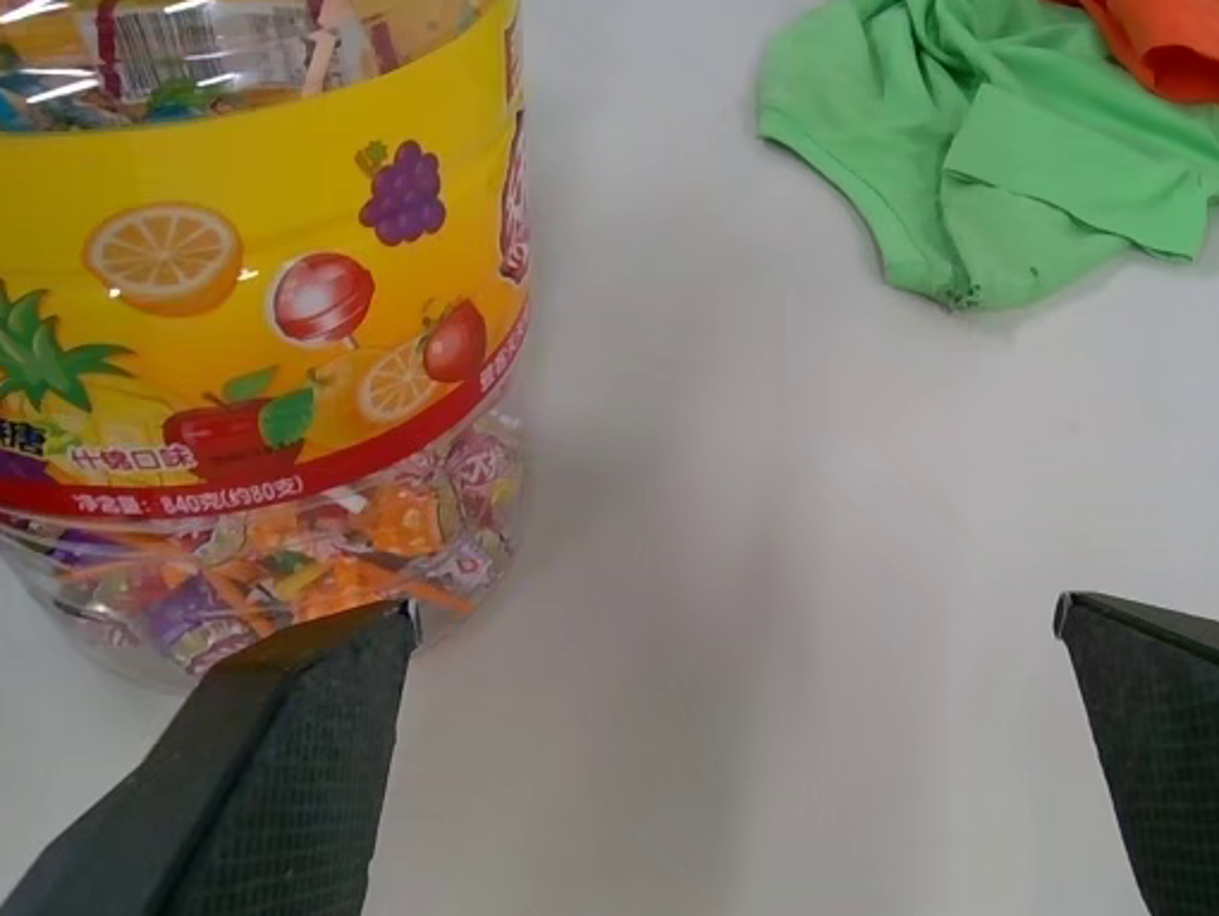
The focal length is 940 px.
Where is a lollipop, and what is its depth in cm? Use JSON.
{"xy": [323, 295], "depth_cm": 16.0}
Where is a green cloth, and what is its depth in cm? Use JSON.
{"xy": [971, 123], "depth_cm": 42.5}
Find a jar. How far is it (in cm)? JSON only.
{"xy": [240, 252], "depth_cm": 14.6}
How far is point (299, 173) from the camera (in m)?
0.14
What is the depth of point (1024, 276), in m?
0.39
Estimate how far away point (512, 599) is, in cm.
27.3
